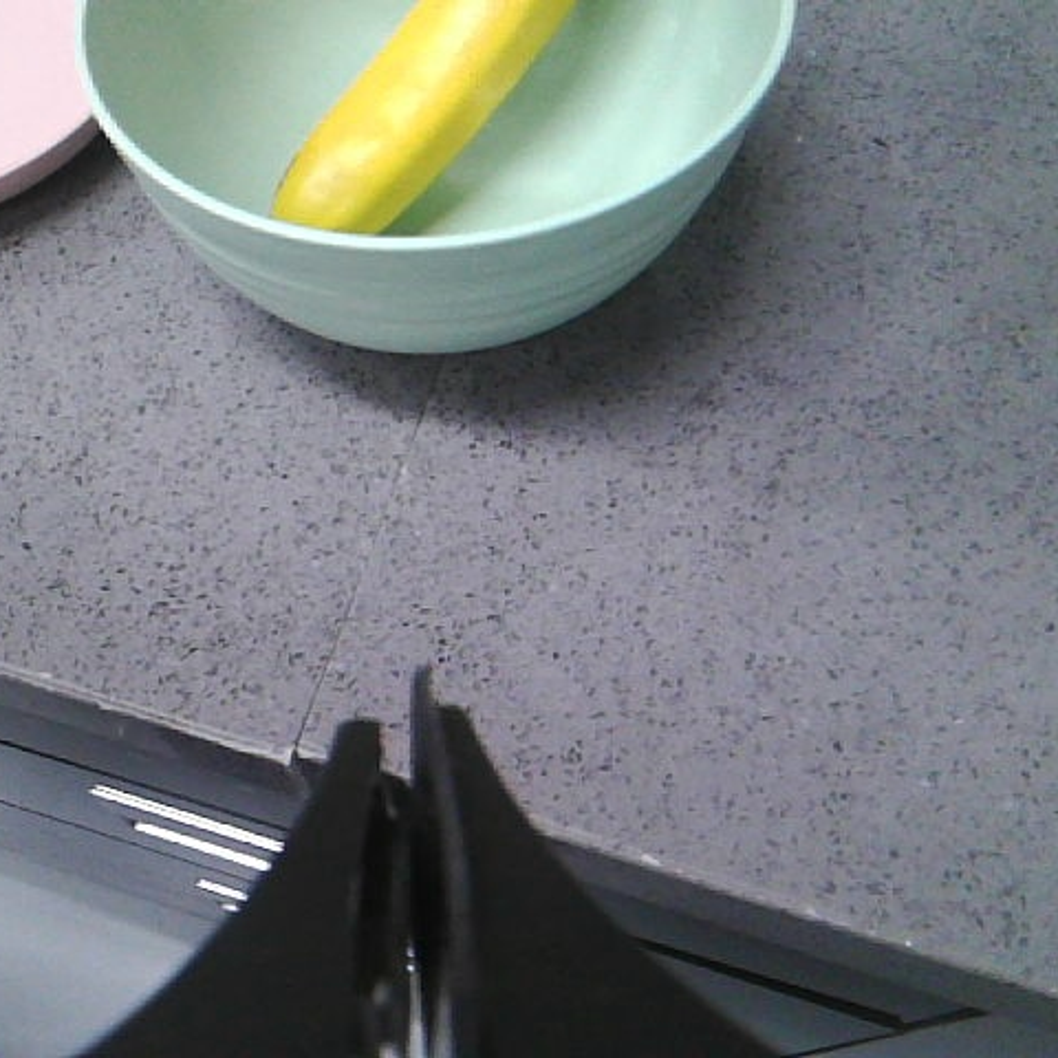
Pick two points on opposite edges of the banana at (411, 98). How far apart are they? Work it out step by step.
Real size ≈ 3.9 cm
Endpoints: (371, 65), (468, 144)
Apparent size = √((468 - 371)² + (144 - 65)²) = 125 px
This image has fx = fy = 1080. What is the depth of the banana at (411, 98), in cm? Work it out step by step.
Distance = focal length · real size / apparent size = 1080 · 3.9 / 125 = 33.7 cm
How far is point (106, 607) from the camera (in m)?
0.32
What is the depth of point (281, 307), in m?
0.30
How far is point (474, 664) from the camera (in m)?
0.30
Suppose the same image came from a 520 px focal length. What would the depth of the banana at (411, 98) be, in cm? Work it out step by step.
Distance = focal length · real size / apparent size = 520 · 3.9 / 125 = 16.2 cm
